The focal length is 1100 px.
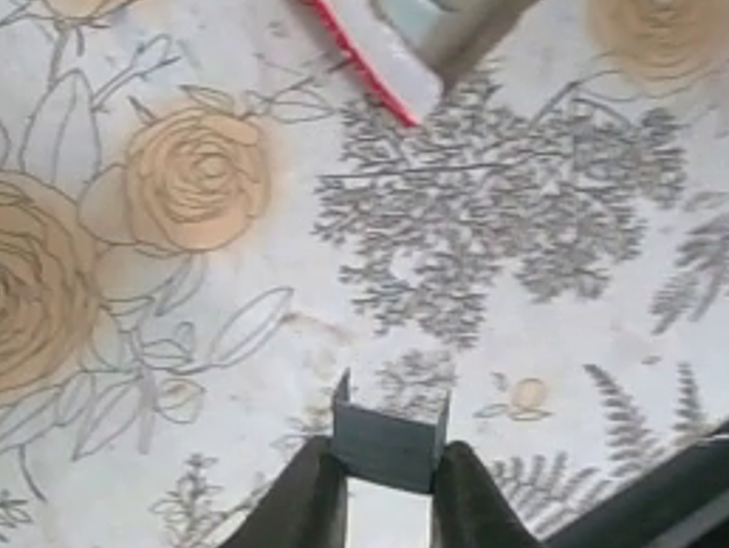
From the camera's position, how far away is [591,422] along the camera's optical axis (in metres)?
0.251

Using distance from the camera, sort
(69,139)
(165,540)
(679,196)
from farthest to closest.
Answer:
(679,196) → (165,540) → (69,139)

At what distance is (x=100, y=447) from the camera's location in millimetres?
203

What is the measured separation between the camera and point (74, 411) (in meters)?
0.199

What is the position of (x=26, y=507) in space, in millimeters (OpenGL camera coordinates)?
(-61, -42, -200)

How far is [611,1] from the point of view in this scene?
22.1 cm

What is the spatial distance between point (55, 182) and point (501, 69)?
0.087m

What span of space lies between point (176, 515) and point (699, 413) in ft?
0.424

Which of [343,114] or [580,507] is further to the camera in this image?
[580,507]

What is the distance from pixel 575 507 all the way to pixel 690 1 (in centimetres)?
11.7

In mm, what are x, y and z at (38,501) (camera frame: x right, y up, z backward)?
(-59, -42, -201)

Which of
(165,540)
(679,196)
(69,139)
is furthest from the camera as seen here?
(679,196)

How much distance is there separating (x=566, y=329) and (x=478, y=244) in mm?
32

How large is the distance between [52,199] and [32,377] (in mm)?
32

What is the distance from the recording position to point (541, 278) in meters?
0.233

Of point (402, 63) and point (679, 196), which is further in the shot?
point (679, 196)

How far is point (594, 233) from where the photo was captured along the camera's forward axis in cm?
23.5

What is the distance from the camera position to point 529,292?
233 mm

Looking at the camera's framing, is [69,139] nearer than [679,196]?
Yes

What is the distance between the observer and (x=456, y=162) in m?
0.217

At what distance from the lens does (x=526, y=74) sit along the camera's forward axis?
218mm

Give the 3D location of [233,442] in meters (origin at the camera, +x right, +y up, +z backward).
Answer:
(-0.025, -0.033, -0.214)

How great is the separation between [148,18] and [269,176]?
3.5 cm
